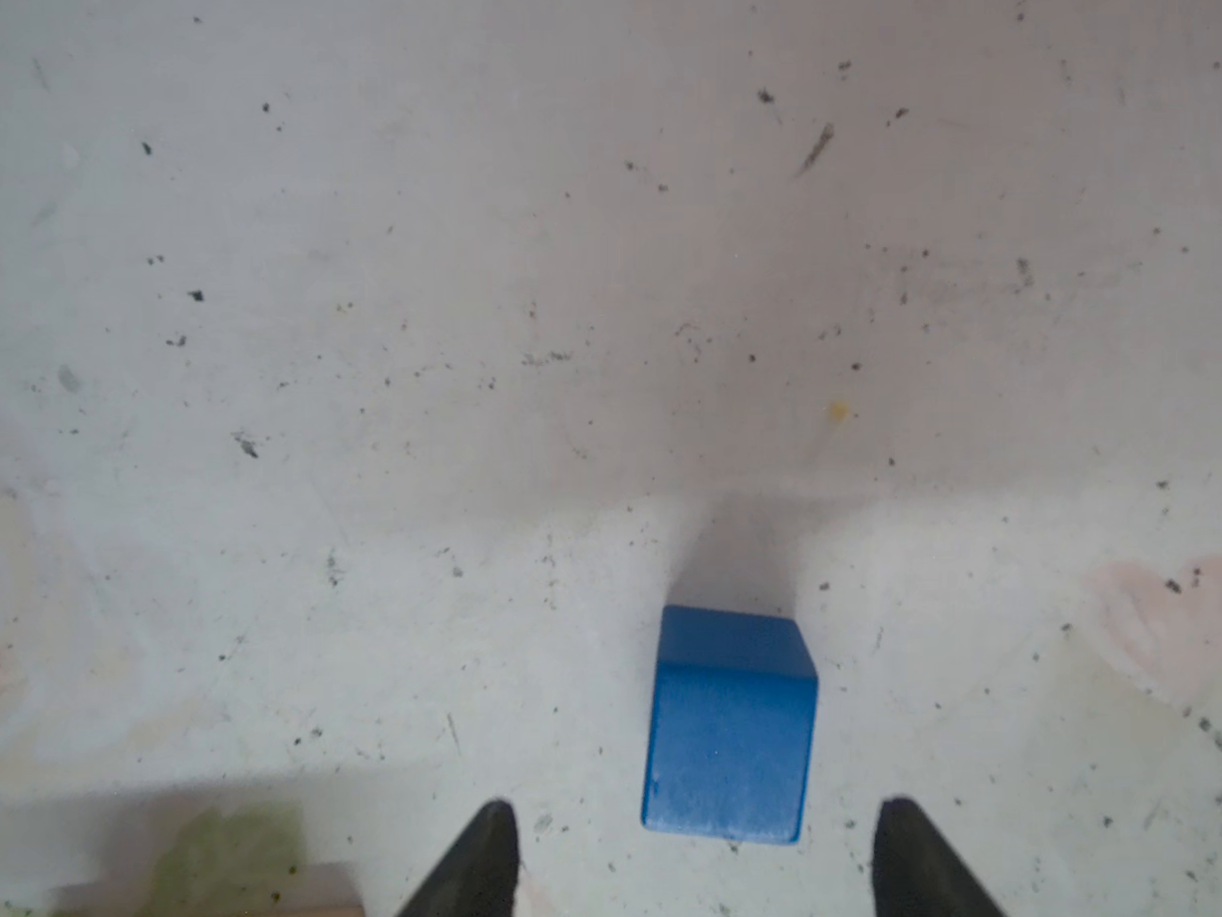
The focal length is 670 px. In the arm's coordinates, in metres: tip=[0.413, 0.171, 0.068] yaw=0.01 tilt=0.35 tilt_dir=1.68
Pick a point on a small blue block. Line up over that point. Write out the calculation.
Small blue block: pixel (732, 717)
Spot straight below the gripper: (694, 738)
Gap right in the picture ≈ 0.006 m
Gap up in the picture ≈ 0.003 m
Picture right, in the arm's axes = (cos(yaw), sin(yaw)) = (cos(0.01), sin(0.01)) = (1.000, 0.010)
Picture up, in the arm's axes = (-sin(yaw), cos(yaw)) = (-0.010, 1.000)
Move = gap right * picture right + gap up * picture up = 0.006 * (1.000, 0.010) + 0.003 * (-0.010, 1.000) = (0.006, 0.003) m
New position = tip + move = (0.413, 0.171) + (0.006, 0.003) = (0.419, 0.174) m
Length of the move = sqrt(0.006^2 + 0.003^2) = 0.007 m
Already lined up (within 0.02 m)? 0.007 < 0.02, so yes
